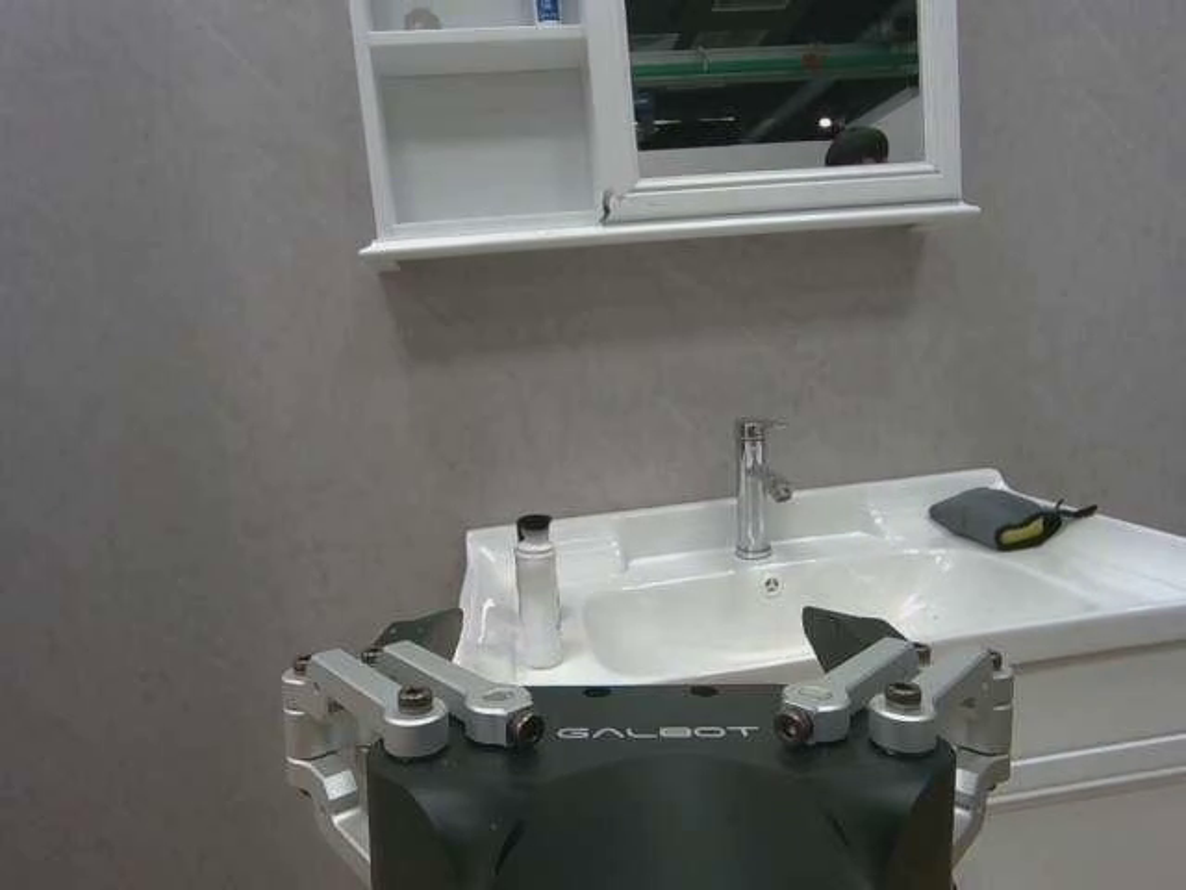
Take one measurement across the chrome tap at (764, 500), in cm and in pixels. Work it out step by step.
Real size ≈ 18.8 cm
Opposite edges: (764, 421), (764, 557)
Size in pixels = 557 - 421 = 136 px
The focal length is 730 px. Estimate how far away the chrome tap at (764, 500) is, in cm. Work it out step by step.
Depth = focal length × real size / size in pixels = 730 × 18.8 / 136 = 100.9 cm
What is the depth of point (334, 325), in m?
0.96
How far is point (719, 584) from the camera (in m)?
0.95
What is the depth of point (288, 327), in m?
0.96
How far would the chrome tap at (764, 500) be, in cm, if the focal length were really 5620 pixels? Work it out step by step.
Depth = focal length × real size / size in pixels = 5620 × 18.8 / 136 = 776.9 cm
